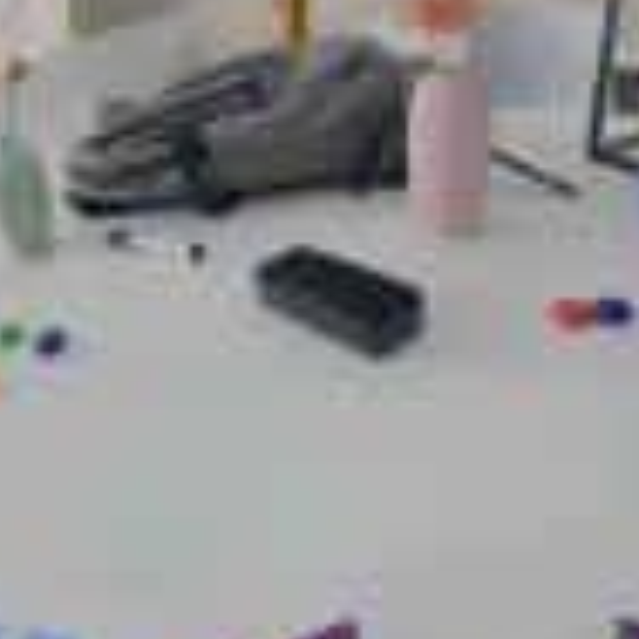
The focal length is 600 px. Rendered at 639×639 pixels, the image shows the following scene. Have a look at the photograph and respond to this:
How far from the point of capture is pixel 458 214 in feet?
1.77

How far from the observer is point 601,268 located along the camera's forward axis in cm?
48.6

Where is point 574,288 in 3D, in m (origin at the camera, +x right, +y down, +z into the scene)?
(0.207, -0.029, 0.460)

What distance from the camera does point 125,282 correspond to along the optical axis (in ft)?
1.83

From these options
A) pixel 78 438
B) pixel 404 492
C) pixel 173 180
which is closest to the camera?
pixel 404 492

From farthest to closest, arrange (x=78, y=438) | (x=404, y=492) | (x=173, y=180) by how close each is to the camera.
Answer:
(x=173, y=180) > (x=78, y=438) > (x=404, y=492)

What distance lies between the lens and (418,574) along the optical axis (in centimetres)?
25.0

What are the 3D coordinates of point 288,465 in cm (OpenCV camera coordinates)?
(-1.9, 7.9, 32.3)

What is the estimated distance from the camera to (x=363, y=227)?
59.8 centimetres

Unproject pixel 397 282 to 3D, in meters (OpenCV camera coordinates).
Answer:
(0.054, -0.027, 0.418)

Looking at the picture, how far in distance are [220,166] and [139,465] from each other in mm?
409

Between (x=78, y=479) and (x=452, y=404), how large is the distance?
0.24 metres

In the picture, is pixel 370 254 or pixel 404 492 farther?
pixel 370 254

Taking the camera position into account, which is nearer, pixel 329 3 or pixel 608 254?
pixel 608 254

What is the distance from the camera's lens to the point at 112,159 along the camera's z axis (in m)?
0.67

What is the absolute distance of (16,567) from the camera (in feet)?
0.91

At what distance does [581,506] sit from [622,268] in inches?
11.70

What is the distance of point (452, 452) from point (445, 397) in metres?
0.05

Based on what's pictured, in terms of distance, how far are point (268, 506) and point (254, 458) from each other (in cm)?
3.8

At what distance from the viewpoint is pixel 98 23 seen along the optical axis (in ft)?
8.07

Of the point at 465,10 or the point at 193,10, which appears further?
the point at 193,10

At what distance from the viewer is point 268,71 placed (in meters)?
0.68

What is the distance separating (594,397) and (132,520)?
0.935 feet
